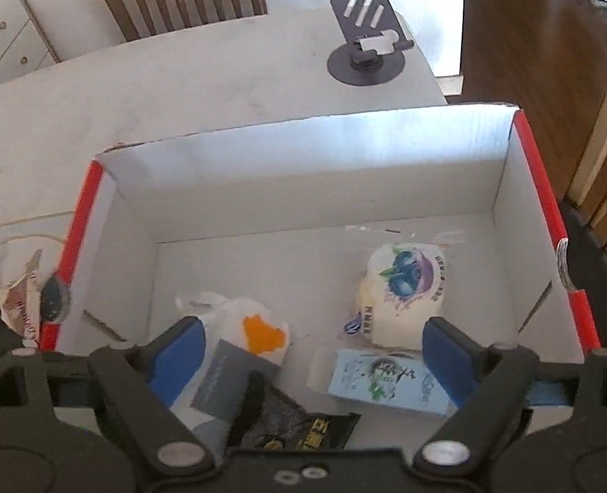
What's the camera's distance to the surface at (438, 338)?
11.4 cm from the camera.

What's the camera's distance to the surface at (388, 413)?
21.4 cm from the camera.

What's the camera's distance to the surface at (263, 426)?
20.4 cm from the camera.

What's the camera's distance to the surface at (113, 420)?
6.8 cm from the camera.

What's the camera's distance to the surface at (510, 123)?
20.7 cm from the camera.

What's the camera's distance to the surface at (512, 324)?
22.3 cm from the camera.

